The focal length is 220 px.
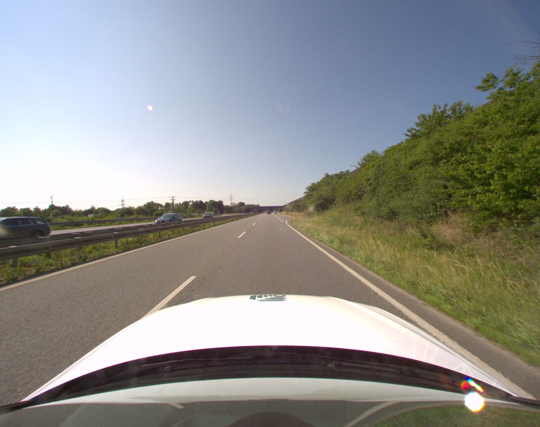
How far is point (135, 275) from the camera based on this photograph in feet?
17.8

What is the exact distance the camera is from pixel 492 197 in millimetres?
6795

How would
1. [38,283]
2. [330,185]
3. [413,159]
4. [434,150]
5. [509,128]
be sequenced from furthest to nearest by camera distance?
[330,185] → [413,159] → [434,150] → [509,128] → [38,283]

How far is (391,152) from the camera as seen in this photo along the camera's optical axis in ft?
51.2

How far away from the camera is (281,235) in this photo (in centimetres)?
1371

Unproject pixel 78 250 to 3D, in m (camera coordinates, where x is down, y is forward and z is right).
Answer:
(1.49, 8.83, -7.72)

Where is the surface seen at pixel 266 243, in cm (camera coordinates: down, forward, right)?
(140, 1063, -16)

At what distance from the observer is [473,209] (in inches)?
272

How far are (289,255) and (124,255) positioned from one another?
5.94 metres

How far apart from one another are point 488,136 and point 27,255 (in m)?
15.0

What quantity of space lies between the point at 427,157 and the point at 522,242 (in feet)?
17.7

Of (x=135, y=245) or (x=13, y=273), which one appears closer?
(x=13, y=273)

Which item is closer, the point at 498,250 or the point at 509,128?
the point at 498,250

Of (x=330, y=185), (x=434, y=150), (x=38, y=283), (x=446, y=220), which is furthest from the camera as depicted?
(x=330, y=185)

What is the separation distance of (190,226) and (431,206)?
1820cm

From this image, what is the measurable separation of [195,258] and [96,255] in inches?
160

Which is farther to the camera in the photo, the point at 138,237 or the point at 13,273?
the point at 138,237

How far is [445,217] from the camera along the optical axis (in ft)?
30.2

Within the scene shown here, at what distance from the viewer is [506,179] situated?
20.4 feet

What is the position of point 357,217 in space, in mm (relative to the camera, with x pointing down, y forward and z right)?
(275, 17405, 6709)

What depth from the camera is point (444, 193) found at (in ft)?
29.0

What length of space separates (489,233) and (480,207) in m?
0.79

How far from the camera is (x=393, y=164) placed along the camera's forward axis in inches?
531
